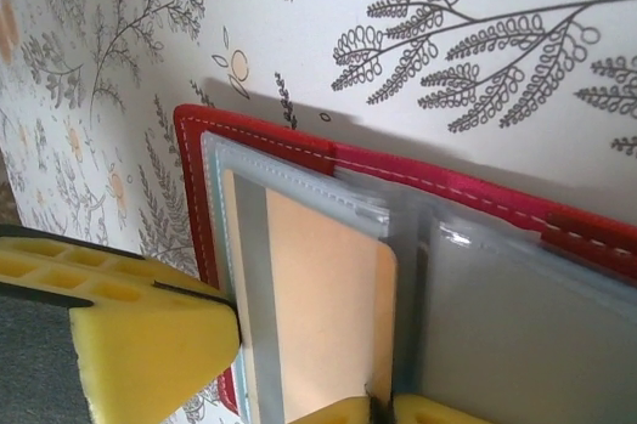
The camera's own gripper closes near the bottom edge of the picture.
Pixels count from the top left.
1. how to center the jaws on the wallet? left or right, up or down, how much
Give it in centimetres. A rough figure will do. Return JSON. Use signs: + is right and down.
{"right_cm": 0, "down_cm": -3}
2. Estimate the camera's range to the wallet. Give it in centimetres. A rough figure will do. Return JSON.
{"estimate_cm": 8}
